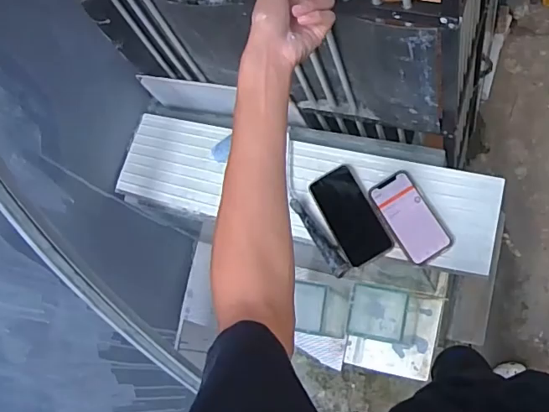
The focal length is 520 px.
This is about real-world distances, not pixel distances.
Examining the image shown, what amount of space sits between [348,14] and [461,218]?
0.356 meters

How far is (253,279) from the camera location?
1.409ft

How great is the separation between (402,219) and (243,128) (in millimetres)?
384

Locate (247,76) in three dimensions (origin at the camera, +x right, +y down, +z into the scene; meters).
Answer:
(-0.030, -0.119, 0.487)

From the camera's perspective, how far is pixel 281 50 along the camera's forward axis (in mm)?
488

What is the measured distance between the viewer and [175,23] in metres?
0.775

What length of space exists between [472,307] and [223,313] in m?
1.044

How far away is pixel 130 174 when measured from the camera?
0.998 m

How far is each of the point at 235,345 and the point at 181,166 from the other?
2.112 ft

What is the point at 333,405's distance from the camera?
1.418 metres

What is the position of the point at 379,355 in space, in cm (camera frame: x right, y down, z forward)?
(21.1, 32.3, 108.4)

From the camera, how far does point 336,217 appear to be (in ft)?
4.076

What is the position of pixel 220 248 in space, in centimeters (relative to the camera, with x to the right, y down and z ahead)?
(-4.8, 3.6, 44.6)

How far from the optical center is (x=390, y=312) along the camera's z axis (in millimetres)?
1054

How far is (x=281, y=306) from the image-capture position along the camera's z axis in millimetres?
441

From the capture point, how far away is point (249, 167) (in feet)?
1.532
